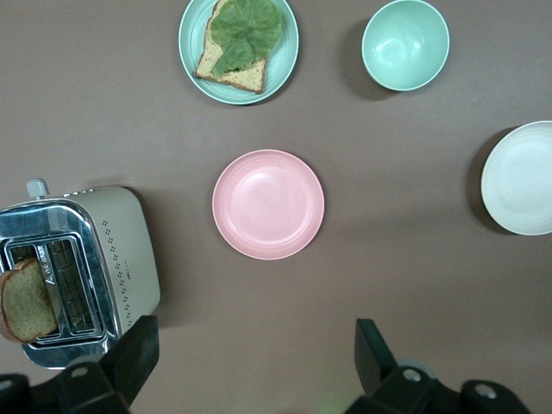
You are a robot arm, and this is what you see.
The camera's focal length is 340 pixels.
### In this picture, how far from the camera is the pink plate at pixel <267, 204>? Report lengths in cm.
I'd estimate 61.4 cm.

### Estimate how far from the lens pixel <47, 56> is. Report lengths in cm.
Close to 57.7 cm.

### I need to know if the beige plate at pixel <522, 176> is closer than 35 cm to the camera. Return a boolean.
false

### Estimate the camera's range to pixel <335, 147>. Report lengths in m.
Pixel <335, 147> sits about 0.595 m away.

